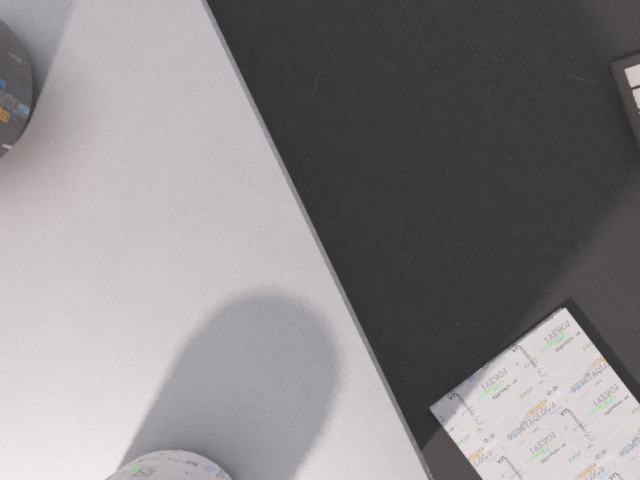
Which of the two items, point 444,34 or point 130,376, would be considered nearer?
point 130,376

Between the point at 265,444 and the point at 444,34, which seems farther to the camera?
the point at 444,34

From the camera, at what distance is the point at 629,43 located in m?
1.078

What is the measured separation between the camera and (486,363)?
106.7 cm

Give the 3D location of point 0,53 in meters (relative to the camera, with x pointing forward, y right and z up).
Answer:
(0.544, -0.138, 0.081)

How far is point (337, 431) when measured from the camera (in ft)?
1.929

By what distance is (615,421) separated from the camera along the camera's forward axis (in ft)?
3.408

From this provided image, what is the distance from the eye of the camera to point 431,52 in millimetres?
1082

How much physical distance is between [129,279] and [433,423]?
52.4cm

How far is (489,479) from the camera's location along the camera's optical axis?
1.039 meters

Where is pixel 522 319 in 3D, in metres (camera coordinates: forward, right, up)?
(1.068, 0.172, -0.067)

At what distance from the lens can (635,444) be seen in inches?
40.84

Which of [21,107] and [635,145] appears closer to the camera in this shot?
[21,107]

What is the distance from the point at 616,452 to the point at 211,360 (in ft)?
1.797

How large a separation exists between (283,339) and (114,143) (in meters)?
0.123

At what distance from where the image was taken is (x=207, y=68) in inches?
23.59

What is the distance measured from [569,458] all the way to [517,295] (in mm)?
142

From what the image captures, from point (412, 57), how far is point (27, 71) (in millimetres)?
545

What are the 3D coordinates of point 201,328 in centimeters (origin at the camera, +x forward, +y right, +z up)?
(59.3, -5.6, -4.2)

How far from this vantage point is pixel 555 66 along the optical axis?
107.9 centimetres

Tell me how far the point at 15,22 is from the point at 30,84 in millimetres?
35
